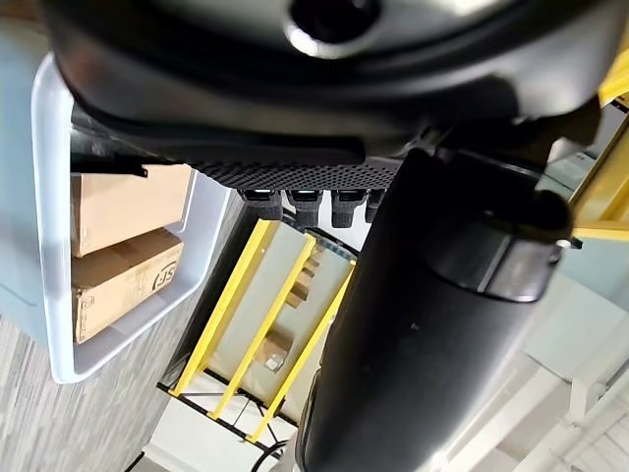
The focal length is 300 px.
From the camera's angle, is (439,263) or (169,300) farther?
(169,300)

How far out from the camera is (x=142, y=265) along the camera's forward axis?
62.5 cm

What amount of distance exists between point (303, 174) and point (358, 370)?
0.189 feet

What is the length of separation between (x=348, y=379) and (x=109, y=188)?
1.903ft

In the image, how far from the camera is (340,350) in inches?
3.03

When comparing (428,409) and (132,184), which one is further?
(132,184)

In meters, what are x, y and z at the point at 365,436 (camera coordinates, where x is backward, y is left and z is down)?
(-0.078, -0.009, 0.049)

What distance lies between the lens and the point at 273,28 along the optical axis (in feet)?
0.130

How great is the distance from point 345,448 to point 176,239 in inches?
29.38

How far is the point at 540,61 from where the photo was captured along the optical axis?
40 millimetres

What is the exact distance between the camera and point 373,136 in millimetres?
57

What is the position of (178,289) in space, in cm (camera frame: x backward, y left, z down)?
(-78.4, 39.6, 11.2)

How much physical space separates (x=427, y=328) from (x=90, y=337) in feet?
2.460

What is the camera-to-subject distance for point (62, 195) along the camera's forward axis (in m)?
0.348

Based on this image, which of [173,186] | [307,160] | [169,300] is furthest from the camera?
[169,300]

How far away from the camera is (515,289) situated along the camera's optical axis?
56mm

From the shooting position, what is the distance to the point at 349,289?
0.253ft
